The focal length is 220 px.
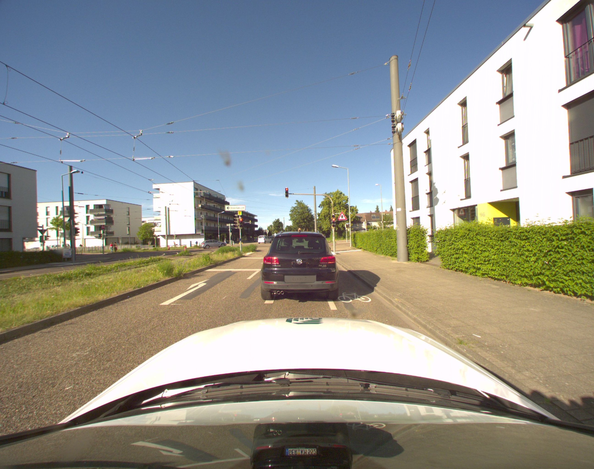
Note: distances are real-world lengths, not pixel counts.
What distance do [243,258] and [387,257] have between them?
9.28 metres

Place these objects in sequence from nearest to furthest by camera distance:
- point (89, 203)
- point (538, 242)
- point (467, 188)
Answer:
point (538, 242) < point (467, 188) < point (89, 203)

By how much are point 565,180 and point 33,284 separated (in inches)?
745

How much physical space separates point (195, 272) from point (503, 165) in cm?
1399

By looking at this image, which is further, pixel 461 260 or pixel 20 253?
pixel 20 253

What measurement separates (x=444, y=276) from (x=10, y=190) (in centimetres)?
3404

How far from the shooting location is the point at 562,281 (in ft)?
14.8

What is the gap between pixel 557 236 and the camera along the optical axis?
14.8 feet

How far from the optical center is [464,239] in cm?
711

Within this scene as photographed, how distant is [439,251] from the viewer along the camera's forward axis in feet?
27.7

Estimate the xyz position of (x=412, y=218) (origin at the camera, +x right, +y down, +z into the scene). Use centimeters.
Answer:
(882, -115, 1756)

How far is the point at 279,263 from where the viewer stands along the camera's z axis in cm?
482

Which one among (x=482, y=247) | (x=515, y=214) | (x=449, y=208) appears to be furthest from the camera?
(x=449, y=208)

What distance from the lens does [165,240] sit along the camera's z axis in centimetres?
5634

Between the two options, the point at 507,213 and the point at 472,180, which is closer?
the point at 507,213

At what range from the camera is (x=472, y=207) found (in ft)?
43.6

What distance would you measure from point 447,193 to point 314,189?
40.0 m

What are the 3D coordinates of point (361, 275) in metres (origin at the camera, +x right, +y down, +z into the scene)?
(2.10, 1.47, 7.78)

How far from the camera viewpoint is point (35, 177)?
22.1 m

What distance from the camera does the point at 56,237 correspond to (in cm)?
5970

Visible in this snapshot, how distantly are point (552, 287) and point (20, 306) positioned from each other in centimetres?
1194

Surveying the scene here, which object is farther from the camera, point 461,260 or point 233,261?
point 233,261

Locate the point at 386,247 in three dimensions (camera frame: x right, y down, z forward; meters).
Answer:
(5.19, 0.84, 13.56)
